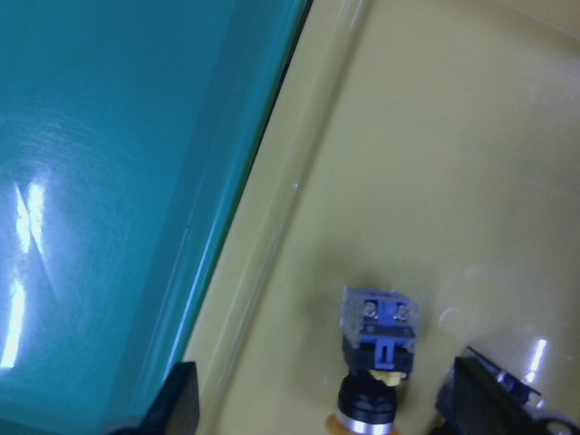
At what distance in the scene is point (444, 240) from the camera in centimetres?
23.1

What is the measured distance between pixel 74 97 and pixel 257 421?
7.69 inches

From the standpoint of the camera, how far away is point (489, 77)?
0.227 metres

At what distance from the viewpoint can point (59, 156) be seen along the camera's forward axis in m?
0.213

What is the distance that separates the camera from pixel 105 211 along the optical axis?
216 millimetres

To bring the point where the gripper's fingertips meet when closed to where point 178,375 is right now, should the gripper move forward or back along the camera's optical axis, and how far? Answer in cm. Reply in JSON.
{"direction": "back", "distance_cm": 2.7}

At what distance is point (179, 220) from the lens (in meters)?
0.219

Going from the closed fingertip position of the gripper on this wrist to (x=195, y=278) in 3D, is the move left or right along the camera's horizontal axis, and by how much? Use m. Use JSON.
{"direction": "left", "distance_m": 0.058}

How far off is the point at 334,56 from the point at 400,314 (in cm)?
12.8

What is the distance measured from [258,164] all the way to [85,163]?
0.092 metres

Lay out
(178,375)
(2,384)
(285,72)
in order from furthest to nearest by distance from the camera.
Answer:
1. (2,384)
2. (285,72)
3. (178,375)

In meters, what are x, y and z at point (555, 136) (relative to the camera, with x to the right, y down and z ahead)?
(0.146, -0.045, 0.232)

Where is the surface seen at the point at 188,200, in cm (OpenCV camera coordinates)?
(-5.3, -0.9, 21.8)

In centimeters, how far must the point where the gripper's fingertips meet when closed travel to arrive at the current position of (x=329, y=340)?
7.1

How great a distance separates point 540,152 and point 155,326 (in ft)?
0.750

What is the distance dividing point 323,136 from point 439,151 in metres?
0.064

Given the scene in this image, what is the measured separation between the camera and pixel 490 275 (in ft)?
0.770

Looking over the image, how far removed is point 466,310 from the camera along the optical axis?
0.235 meters

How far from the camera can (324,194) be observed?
0.224 meters

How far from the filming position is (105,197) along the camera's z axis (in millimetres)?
216

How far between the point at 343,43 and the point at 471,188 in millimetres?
104

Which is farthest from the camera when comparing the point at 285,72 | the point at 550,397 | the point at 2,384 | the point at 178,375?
the point at 550,397

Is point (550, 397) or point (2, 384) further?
point (550, 397)

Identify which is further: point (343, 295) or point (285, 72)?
point (343, 295)

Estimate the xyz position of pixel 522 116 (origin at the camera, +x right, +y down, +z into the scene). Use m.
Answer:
(0.126, -0.055, 0.230)

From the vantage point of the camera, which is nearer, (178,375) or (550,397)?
(178,375)

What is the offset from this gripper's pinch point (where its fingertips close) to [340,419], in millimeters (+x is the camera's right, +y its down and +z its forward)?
(12, 41, 47)
